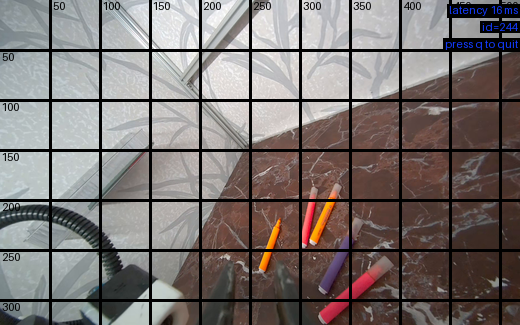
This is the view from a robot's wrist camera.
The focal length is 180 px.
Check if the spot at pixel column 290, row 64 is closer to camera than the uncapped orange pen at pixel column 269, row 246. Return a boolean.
false
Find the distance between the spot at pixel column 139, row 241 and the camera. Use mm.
approx. 615 millimeters
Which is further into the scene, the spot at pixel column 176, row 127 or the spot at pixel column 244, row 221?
the spot at pixel column 176, row 127
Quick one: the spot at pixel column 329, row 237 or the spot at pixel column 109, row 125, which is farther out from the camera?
the spot at pixel column 109, row 125
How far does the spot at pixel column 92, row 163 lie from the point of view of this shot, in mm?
approx. 559 millimeters
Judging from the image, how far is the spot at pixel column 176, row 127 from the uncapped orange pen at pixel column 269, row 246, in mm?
approx. 587 millimeters
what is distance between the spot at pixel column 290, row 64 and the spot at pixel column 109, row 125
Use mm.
approx. 624 millimeters
